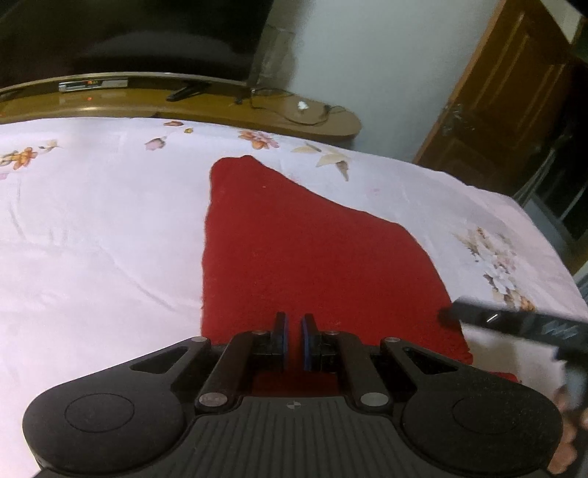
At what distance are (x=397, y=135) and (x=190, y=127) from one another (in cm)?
117.9

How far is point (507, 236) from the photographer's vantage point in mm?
564

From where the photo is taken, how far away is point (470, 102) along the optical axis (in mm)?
972

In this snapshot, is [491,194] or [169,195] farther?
[491,194]

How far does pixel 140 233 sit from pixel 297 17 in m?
1.044

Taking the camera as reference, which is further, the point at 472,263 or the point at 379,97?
the point at 379,97

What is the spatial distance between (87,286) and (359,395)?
0.223 m

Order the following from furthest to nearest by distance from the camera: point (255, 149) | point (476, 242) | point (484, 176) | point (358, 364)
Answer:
point (484, 176) > point (476, 242) > point (255, 149) > point (358, 364)

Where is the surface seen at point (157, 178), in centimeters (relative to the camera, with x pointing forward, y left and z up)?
(29.2, 16.4, 8.9)

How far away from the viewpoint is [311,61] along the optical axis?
92.0cm

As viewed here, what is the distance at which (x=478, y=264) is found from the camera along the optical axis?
0.410m

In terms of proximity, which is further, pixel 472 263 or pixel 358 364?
pixel 472 263

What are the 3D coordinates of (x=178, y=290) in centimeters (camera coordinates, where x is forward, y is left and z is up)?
(21.1, 9.5, -3.1)

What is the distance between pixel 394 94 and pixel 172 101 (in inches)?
38.41

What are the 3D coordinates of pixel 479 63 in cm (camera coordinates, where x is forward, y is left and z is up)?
(81.0, -84.8, 87.1)

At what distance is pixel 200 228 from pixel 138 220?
6.6cm

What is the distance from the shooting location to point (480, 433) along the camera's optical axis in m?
0.040

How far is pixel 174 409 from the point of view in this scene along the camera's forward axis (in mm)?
53

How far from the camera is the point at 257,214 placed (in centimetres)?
22.3

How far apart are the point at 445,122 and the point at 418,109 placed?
0.162 meters

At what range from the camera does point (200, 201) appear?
28.9 cm

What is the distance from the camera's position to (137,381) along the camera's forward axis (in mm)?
60

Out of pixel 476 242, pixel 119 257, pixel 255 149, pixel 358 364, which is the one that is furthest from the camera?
pixel 476 242
